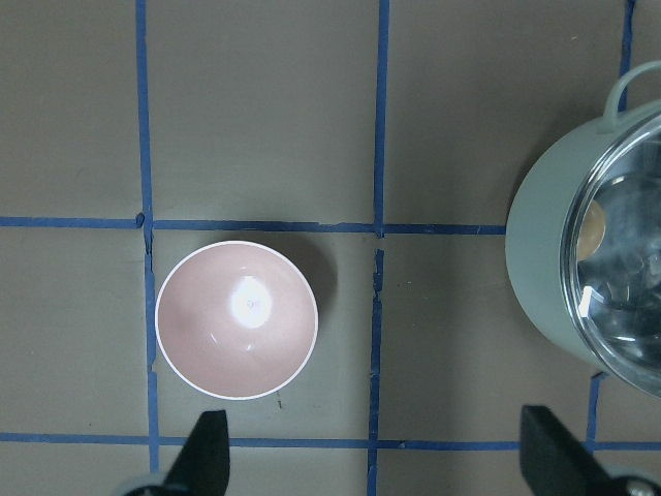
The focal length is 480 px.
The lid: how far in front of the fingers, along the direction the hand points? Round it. About 0.30 m.
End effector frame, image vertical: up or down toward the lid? Up.
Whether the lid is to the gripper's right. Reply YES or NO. YES.
